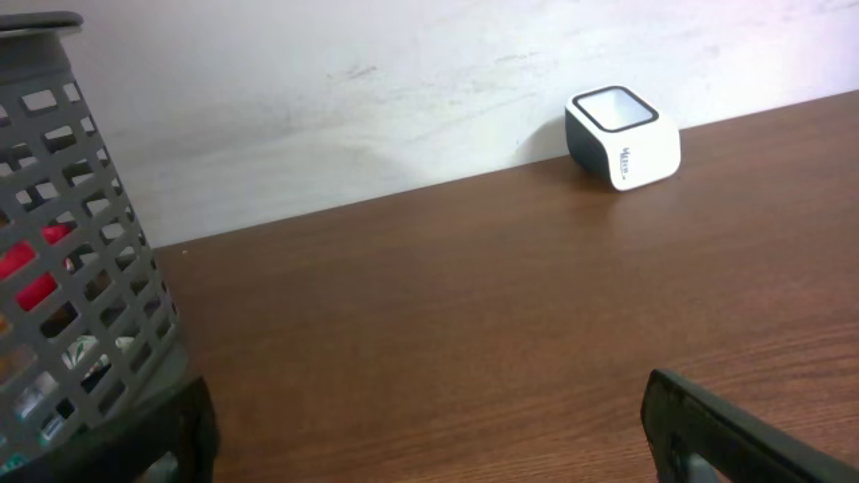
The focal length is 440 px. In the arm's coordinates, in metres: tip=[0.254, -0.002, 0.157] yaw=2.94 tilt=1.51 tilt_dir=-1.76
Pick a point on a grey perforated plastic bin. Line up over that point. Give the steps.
Grey perforated plastic bin: at (90, 350)
Spot straight below the gripper: below the image
Error right in the image ≈ -0.240 m
Error up in the image ≈ 0.140 m
Image right, in the arm's axes = (cos(yaw), sin(yaw)) = (cos(2.94), sin(2.94)) = (-0.980, 0.200)
Image up, in the arm's axes = (-sin(yaw), cos(yaw)) = (-0.200, -0.980)
Move = error right * image right + error up * image up = -0.240 * (-0.980, 0.200) + 0.140 * (-0.200, -0.980) = (0.207, -0.185) m
Target = tip + move = (0.254, -0.002) + (0.207, -0.185) = (0.461, -0.187) m
Length of the move = sqrt(0.207^2 + (-0.185)^2) = 0.278 m
Lined up already (within 0.02 m)? 0.278 >= 0.02, so no
